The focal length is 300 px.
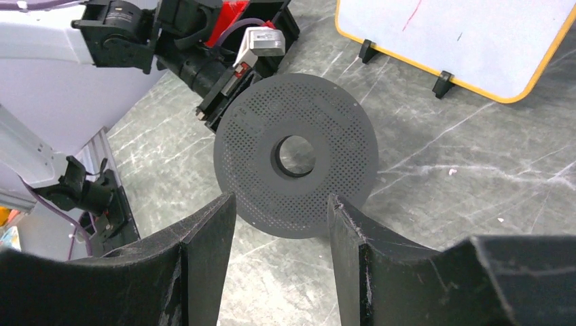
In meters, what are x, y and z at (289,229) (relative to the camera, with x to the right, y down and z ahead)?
(-0.005, 0.080, 0.351)

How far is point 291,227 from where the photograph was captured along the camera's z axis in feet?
1.149

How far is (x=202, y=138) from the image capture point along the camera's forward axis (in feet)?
2.072

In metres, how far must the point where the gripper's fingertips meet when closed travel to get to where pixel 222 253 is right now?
0.043

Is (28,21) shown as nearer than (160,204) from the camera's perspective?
Yes

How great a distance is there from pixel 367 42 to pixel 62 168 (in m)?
0.604

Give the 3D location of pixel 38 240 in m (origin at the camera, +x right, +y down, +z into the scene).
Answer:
(-0.643, 0.200, 0.735)

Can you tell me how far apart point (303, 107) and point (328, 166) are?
0.074 meters

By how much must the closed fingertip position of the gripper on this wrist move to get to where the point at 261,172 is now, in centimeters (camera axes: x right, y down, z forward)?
(-3.2, -0.6, 20.3)

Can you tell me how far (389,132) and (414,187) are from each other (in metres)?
0.096

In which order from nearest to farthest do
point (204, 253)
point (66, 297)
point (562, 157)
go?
point (66, 297)
point (204, 253)
point (562, 157)

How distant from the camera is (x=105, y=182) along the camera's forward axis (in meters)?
0.702

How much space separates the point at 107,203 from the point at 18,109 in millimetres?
357

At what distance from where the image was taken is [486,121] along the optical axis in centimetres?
38.5

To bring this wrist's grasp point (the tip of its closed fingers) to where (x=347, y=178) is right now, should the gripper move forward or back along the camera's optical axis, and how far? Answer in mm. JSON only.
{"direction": "forward", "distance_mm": 194}

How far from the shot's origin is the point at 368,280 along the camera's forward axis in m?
0.070

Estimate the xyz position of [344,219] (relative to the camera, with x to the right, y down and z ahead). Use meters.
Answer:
(0.018, 0.020, 0.103)

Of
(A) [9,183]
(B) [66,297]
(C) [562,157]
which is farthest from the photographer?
(A) [9,183]

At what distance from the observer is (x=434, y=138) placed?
1.334 feet

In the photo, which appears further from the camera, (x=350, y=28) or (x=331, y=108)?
(x=350, y=28)

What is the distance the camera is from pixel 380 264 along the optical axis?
6.2 centimetres

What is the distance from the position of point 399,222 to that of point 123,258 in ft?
1.185

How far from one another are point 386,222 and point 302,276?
135 millimetres

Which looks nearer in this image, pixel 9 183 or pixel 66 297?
pixel 66 297

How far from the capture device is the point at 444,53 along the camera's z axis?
1.323 feet

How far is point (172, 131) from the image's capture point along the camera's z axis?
2.282ft

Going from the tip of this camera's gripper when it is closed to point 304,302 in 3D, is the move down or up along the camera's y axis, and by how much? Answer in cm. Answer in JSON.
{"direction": "down", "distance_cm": 16.5}
